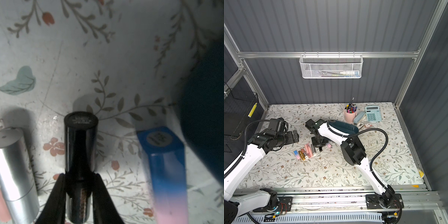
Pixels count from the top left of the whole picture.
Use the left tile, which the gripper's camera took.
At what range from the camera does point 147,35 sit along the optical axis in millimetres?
67

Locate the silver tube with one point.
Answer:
(12, 170)

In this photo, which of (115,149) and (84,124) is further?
(115,149)

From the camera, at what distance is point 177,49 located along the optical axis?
0.072 metres

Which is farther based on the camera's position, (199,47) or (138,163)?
(138,163)

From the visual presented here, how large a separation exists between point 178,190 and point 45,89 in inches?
3.80

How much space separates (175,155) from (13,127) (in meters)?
0.101

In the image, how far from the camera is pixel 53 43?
61mm

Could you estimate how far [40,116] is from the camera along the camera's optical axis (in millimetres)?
76

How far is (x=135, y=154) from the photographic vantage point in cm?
9.7

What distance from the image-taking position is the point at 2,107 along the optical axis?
69 millimetres

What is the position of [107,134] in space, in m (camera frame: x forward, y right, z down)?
(0.088, -0.004, 0.014)

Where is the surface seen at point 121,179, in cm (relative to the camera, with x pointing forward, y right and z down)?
(10.6, 0.6, 5.0)

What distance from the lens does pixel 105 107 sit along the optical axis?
0.080m

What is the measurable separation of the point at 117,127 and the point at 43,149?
2.24 inches

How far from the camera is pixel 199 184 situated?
0.116 metres

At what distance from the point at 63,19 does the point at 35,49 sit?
0.067ft

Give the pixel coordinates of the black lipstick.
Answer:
(80, 147)
